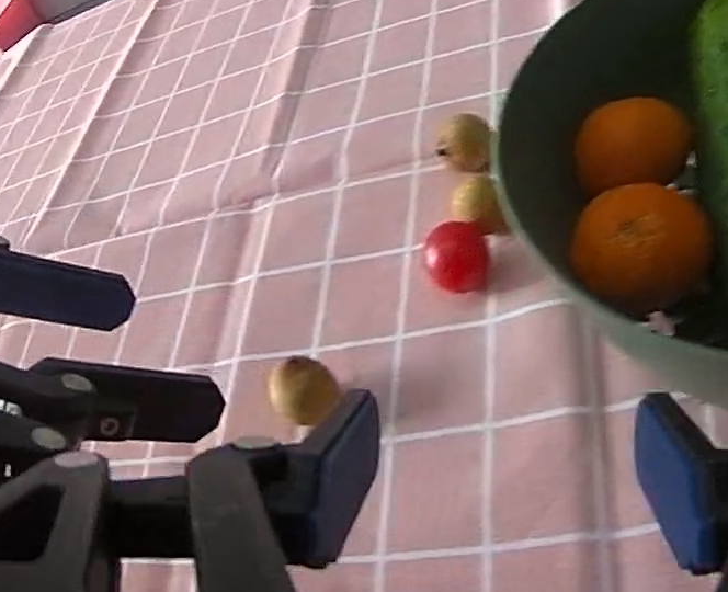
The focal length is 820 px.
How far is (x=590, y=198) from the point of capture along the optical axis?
28.2 centimetres

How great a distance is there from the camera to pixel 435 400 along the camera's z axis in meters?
0.31

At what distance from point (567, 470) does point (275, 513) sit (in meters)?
0.19

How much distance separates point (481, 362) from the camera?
1.014 feet

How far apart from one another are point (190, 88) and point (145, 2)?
7.93 inches

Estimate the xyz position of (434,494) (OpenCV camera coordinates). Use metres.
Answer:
(0.023, 0.070, 0.284)

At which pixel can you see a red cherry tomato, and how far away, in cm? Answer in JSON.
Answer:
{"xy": [457, 255], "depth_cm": 32.1}

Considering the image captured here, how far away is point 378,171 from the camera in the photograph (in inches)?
15.88

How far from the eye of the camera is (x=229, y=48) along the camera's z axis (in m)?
0.56

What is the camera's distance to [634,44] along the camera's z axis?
29.1 centimetres

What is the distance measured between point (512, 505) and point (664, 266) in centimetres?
9.5

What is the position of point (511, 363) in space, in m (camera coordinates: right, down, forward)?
(0.054, 0.025, 0.302)

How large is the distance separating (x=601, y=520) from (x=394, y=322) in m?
0.12

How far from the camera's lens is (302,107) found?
0.47 meters

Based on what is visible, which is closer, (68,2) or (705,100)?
(705,100)

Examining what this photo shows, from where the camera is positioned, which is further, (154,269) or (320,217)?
(154,269)

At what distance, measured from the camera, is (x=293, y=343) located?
0.36 meters

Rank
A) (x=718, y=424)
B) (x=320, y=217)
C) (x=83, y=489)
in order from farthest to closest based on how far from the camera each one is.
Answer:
(x=320, y=217)
(x=718, y=424)
(x=83, y=489)
